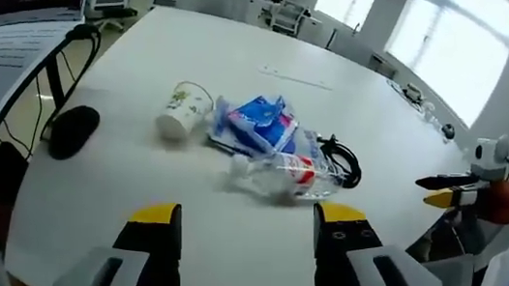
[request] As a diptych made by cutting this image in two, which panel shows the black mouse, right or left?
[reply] Left.
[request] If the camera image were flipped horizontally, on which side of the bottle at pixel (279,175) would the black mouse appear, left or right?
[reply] Right.
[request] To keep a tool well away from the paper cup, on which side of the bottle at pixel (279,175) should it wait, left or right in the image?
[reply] Right.
